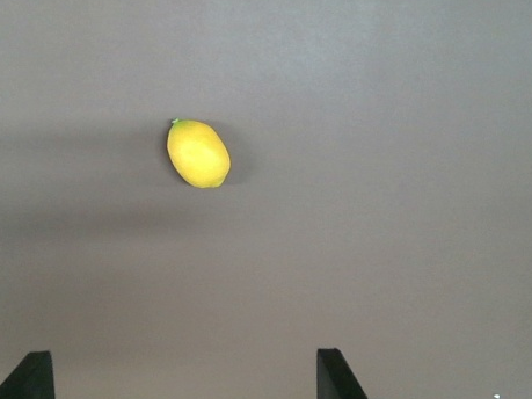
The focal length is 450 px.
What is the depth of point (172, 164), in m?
0.563
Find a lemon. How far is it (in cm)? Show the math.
Location: (198, 156)
Edges: (171, 127), (223, 179)
Span in the image = √((223 - 171)² + (179 - 127)²) = 74 px
Real span ≈ 8.5 cm
Depth = focal length · real span / span in the image = 450 · 8.5 / 74 = 51.7 cm
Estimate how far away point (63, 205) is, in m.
0.573
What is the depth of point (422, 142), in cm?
55.8
